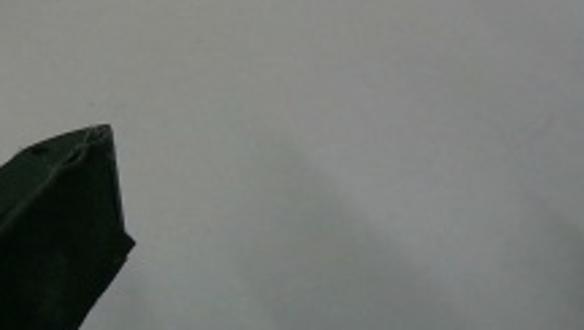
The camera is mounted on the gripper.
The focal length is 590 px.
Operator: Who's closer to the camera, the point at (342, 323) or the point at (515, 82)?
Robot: the point at (342, 323)
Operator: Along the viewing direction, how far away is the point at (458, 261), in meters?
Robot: approx. 0.118 meters
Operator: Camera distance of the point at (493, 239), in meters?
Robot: approx. 0.119 meters
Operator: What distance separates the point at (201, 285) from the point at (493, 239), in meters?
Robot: approx. 0.060 meters
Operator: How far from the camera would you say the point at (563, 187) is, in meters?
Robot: approx. 0.122 meters
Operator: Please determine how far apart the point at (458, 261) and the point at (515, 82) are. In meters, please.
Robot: approx. 0.048 meters
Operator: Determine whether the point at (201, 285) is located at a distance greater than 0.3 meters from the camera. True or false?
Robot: false
